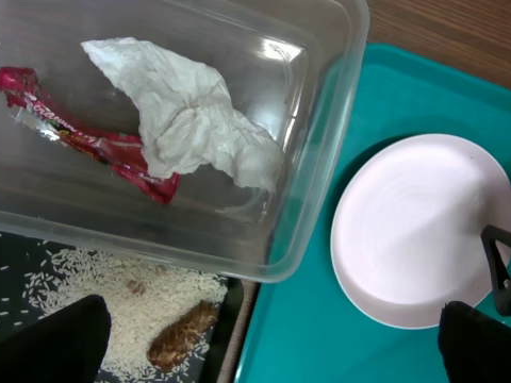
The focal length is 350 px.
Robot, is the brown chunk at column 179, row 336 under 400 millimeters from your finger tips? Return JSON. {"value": true}
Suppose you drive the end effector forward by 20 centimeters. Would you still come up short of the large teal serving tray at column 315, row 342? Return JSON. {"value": false}
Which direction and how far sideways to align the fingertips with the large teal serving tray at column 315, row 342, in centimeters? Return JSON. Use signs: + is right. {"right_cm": 4.1}
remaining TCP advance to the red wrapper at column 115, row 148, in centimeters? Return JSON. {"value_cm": 17.2}
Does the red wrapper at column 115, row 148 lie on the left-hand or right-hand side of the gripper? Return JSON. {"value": "left"}
